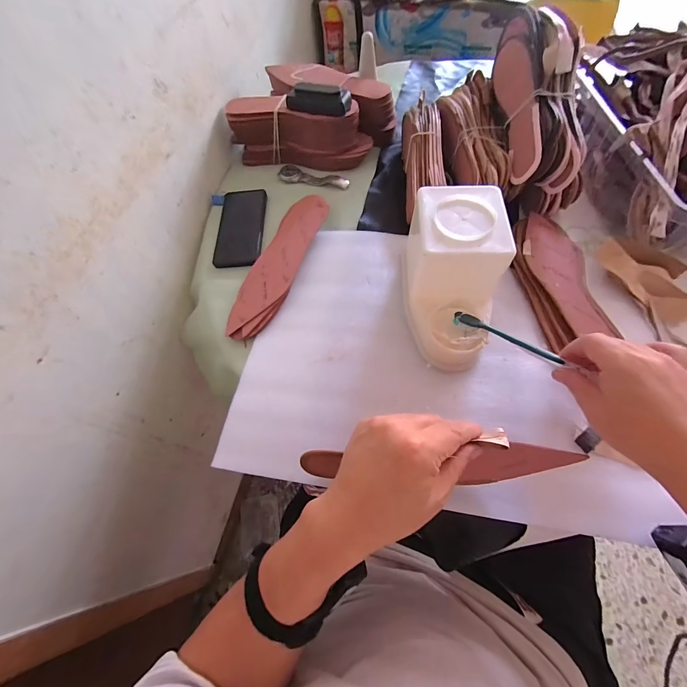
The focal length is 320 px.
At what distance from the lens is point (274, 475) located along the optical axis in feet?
1.185

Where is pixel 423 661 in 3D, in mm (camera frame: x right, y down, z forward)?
(72, 285, 288)

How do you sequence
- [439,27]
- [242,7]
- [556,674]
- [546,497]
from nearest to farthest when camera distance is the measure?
[546,497] → [556,674] → [242,7] → [439,27]

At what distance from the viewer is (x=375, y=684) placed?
0.272 m

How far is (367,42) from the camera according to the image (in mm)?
554

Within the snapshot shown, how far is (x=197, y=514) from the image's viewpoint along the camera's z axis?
2.403 feet

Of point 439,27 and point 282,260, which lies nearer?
point 282,260

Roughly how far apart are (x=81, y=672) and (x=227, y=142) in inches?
35.66

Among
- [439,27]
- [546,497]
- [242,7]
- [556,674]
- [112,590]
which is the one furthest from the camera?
[439,27]

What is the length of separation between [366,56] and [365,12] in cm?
45.5

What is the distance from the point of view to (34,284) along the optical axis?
0.330m

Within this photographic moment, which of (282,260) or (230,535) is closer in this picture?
(282,260)

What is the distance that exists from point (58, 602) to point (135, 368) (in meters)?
0.324

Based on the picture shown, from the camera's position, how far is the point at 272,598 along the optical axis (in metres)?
0.258

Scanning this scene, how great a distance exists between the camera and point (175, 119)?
48.7cm

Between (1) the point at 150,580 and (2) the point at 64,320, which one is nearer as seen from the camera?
(2) the point at 64,320

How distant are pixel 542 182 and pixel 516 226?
6.3 cm

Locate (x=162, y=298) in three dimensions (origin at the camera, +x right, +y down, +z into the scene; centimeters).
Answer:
(-29.7, -7.4, 52.9)

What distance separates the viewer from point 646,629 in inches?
31.13

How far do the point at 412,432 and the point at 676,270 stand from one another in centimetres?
47.5

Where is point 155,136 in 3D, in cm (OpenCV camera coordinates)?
(-27.0, -29.7, 46.0)

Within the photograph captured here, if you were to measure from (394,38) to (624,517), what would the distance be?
1151 mm

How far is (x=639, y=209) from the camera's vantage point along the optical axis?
0.452m
